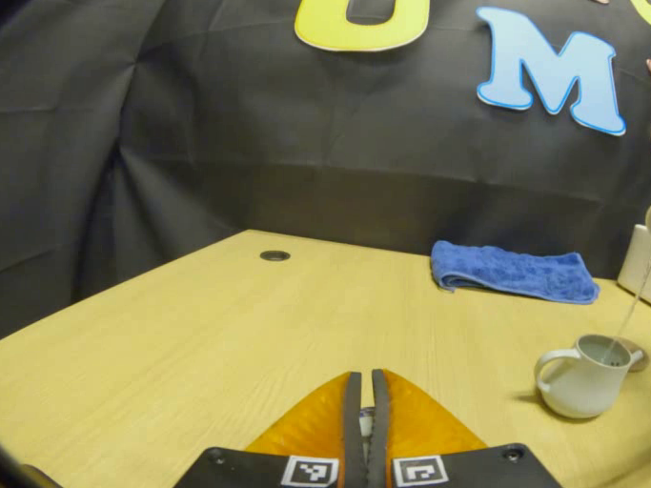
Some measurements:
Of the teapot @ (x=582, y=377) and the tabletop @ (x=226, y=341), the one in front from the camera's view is the teapot.
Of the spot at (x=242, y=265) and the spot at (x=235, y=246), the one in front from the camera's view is the spot at (x=242, y=265).
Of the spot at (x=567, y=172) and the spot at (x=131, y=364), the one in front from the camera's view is the spot at (x=131, y=364).
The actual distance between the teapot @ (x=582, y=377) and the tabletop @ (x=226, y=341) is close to 35.3 cm.
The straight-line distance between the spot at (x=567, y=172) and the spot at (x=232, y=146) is 76.9 cm.
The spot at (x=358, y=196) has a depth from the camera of 64.7 cm.
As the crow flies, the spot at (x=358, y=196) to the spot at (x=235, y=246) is 29.3 cm.
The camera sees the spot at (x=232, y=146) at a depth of 65.6 cm.
